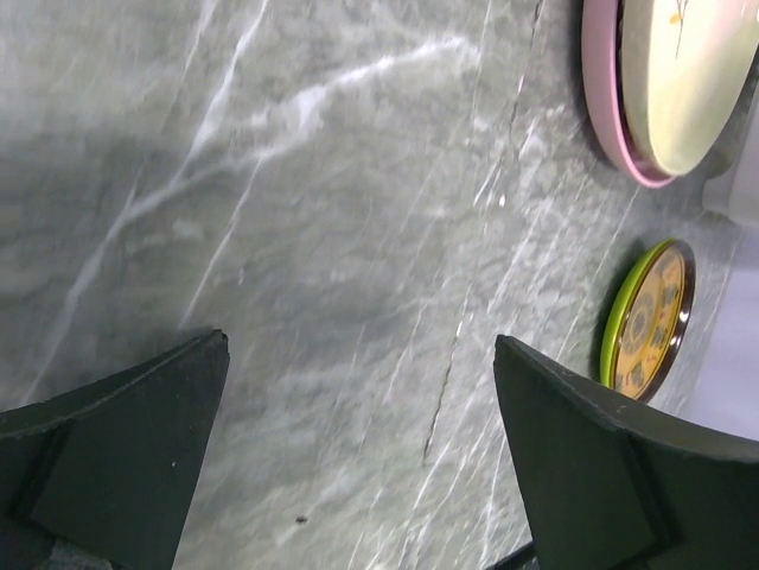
Operator: Holding the camera still, in which sideways direction must the cream plate at (689, 50) be moved to be centred in the image?
Robot: left
Operator: Which horizontal way, in image terms, does the small yellow-patterned plate at (649, 317) need to be moved to align with the gripper?
Robot: left
Operator: Considering only horizontal position, should the pink plate at (597, 80) be moved right or left to be centred in the frame?
Robot: left
Operator: To reach the small yellow-patterned plate at (649, 317) in this image, which way should the pink plate at (597, 80) go vertically?
Robot: down
Operator: With respect to the picture, does the small yellow-patterned plate at (649, 317) head down or up to reach the cream plate at (689, 50)?
Robot: up
Operator: If the gripper picked up the small yellow-patterned plate at (649, 317), would it bring it closer to the camera or farther from the camera to place it at the pink plate at (597, 80)?
Robot: closer
Operator: Which is it for the cream plate at (689, 50) to reach the small yellow-patterned plate at (649, 317): farther from the camera, or closer to it?
Robot: farther
